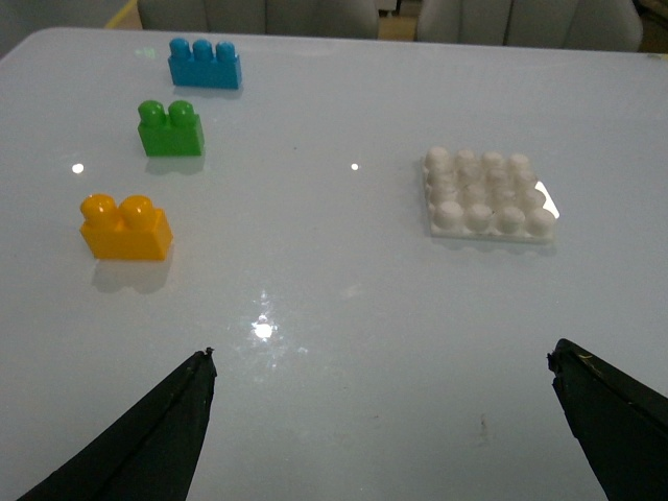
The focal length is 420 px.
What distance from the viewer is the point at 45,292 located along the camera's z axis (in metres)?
0.356

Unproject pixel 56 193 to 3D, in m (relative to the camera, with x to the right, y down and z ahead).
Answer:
(-0.295, -0.067, 0.440)

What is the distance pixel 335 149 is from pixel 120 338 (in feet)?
1.064

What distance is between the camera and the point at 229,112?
56.6 cm

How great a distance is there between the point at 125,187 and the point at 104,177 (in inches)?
1.24

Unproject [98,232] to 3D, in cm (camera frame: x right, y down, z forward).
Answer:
(-19.9, -2.0, 35.0)

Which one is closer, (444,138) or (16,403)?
(16,403)

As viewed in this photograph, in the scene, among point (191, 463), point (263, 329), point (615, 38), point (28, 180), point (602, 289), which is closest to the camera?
point (191, 463)

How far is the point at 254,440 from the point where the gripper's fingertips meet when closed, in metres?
0.220

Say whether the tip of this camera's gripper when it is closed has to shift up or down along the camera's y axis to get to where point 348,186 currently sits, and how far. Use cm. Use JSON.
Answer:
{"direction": "up", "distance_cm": 10.1}

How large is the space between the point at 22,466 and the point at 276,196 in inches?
12.11

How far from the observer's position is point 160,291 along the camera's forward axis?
14.29 inches

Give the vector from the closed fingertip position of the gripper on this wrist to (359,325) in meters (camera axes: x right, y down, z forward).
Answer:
(0.013, 0.036, 0.250)

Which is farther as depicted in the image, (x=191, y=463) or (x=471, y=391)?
(x=471, y=391)

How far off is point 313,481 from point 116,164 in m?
0.404

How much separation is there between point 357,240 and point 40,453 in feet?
0.981

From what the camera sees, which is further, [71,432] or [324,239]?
[324,239]

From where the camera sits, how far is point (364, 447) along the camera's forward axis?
28.5 centimetres

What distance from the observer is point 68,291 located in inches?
14.09

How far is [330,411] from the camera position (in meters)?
0.300

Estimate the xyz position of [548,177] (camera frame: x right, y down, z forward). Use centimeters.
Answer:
(26.2, -9.6, 50.5)

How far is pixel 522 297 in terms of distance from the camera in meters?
0.379

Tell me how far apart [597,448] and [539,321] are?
0.305 m

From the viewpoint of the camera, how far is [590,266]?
16.13 inches

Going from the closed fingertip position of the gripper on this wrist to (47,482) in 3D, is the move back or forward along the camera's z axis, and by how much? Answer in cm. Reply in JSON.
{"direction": "back", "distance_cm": 3.9}

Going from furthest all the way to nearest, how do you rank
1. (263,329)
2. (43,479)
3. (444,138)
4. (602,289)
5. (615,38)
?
(615,38), (444,138), (602,289), (263,329), (43,479)

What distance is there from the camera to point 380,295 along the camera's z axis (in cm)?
37.3
